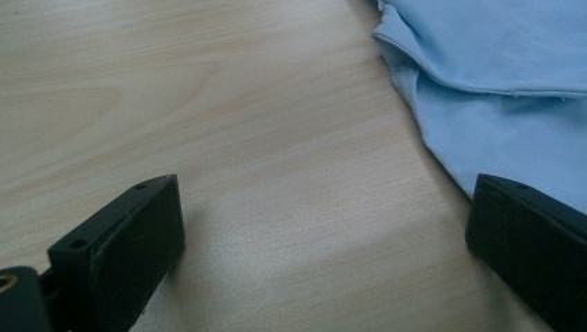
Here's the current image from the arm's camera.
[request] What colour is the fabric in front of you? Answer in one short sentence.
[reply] The fabric is light blue.
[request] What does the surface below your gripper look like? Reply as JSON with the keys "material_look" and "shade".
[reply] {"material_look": "wood grain", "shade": "light"}
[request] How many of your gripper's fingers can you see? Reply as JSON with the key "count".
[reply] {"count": 2}
[request] So how far is the spot at [429, 115] from the shirt at [512, 62]? No need to be exact.
[reply] roughly 4 centimetres
